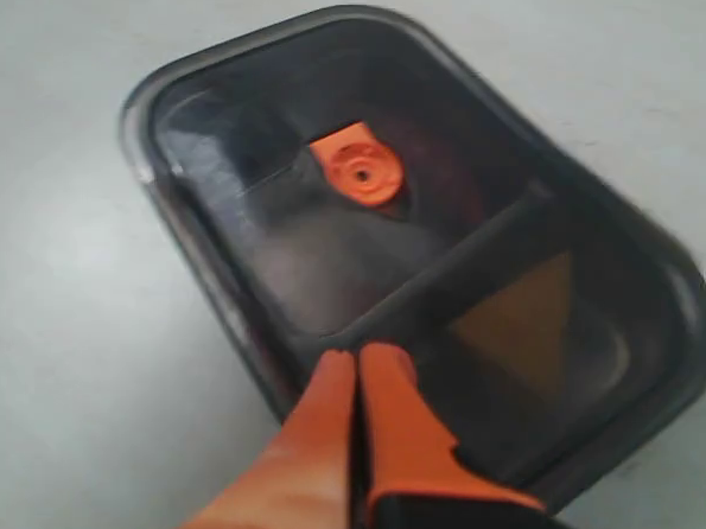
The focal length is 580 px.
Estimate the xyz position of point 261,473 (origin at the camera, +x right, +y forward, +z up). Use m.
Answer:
(-0.012, 0.076, -0.027)

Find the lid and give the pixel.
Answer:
(262, 261)

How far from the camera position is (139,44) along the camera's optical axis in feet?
1.23

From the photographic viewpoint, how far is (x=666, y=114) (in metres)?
0.34

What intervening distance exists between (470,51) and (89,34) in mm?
247

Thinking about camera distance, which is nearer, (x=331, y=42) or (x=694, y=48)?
(x=331, y=42)

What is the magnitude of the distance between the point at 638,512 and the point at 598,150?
188 millimetres

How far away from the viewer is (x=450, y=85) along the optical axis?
0.28 metres

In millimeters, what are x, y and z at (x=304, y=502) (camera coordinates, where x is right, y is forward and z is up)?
(-6, 69, -27)

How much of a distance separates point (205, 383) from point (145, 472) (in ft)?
0.14

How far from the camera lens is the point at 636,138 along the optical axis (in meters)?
0.33

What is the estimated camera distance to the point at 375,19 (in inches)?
11.72

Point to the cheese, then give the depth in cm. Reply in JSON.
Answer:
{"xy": [517, 322], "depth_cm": 26.8}

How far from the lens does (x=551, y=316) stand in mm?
268

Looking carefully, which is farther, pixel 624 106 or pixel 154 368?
pixel 624 106

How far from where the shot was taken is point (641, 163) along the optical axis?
0.32 meters

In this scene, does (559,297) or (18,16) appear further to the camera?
(18,16)

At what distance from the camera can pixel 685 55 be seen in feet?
1.20

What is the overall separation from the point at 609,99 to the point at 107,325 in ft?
1.00
